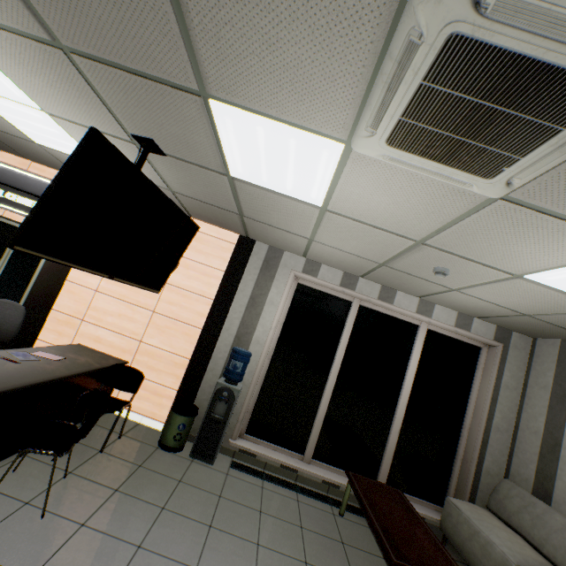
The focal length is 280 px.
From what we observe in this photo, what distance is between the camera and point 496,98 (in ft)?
3.86

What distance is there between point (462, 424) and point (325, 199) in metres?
4.44

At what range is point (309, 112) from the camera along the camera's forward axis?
1675 mm

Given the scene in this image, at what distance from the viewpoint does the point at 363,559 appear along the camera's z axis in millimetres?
3104

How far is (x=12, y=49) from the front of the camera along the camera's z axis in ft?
6.79

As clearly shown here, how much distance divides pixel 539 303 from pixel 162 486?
4.68 meters

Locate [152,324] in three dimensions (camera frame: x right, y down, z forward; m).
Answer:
(-2.10, 0.66, 4.55)

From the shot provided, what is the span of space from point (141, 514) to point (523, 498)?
15.5 feet

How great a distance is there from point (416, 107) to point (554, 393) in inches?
191

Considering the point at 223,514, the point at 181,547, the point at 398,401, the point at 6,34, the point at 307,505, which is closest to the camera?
the point at 6,34

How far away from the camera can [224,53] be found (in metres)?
1.49

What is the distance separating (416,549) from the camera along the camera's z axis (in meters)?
2.69

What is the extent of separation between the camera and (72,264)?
200 cm

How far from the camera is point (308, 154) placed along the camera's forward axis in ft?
6.75

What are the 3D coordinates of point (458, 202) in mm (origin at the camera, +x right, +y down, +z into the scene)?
(1233, -569, 1988)

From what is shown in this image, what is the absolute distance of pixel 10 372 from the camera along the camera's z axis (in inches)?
107

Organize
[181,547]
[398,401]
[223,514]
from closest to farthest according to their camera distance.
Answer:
[181,547], [223,514], [398,401]

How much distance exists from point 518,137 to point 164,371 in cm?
478

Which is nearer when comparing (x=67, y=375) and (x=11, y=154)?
(x=67, y=375)

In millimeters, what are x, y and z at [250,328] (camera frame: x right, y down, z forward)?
(-522, 737, 4578)

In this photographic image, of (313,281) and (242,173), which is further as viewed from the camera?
(313,281)

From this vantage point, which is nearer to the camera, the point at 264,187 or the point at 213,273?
the point at 264,187

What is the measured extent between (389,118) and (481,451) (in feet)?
17.0
